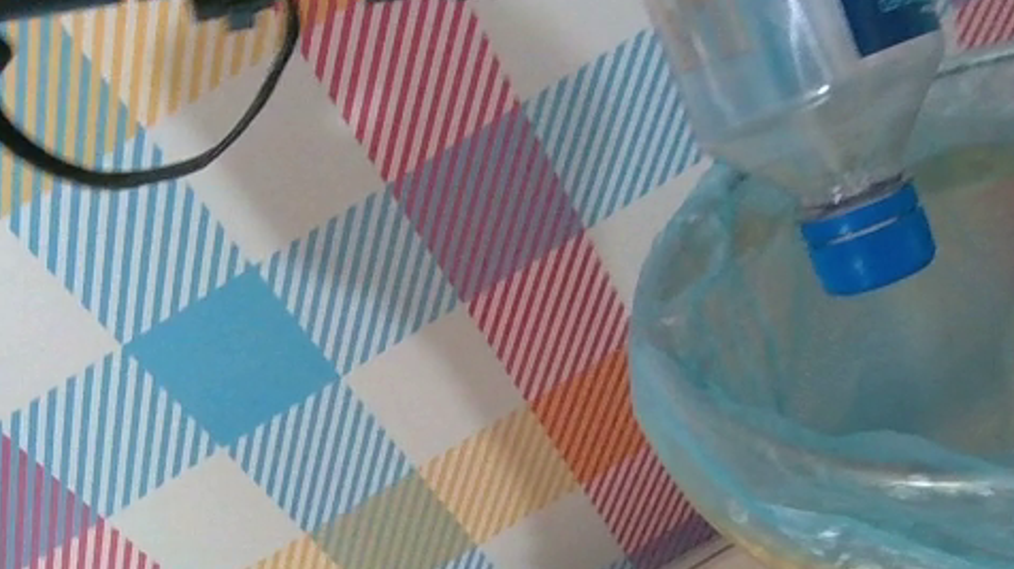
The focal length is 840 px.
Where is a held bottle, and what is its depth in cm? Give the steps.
Location: (789, 18)
Edges: (689, 101), (938, 12)
Size in the image = √((938 − 689)² + (101 − 12)²) = 264 px
Actual size ≈ 6.0 cm
Distance from the camera = focal length × actual size / size in the image = 840 × 6.0 / 264 = 19.1 cm
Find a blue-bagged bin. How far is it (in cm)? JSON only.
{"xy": [942, 486], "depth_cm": 23.4}
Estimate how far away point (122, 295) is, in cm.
45.5
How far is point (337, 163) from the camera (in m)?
0.45
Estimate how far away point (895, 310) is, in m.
0.45
